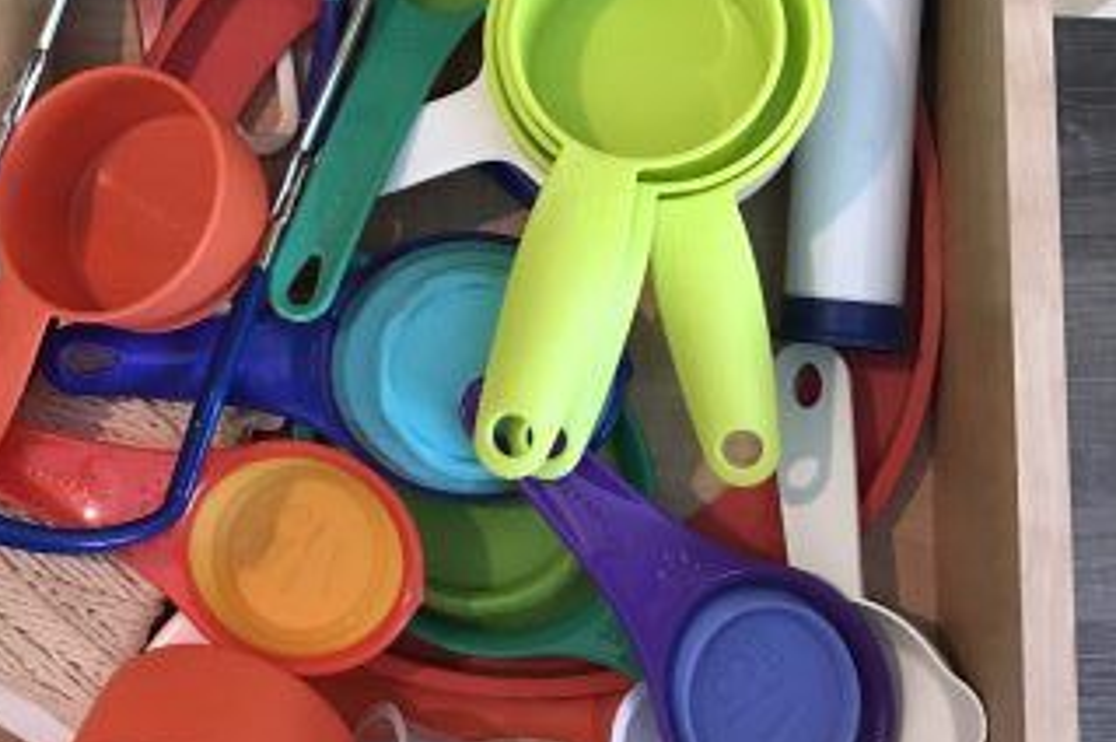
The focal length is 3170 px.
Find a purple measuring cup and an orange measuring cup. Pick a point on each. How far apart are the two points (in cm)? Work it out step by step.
Purple measuring cup: pixel (344, 362), depth ≈ 103.2 cm
Orange measuring cup: pixel (68, 253), depth ≈ 103.5 cm
Gap across the image ≈ 9.7 cm
Depth gap = 103.5 - 103.2 = 0.3 cm
Total distance = sqrt(gap across the image^2 + depth gap^2) = sqrt(9.7^2 + 0.3^2) = 9.7 cm
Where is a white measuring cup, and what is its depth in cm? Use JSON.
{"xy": [911, 652], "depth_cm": 99.9}
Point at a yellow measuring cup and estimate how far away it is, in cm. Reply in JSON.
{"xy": [645, 159], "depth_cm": 96.7}
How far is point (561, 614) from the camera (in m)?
1.034
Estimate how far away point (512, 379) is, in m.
0.946
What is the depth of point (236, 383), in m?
1.035
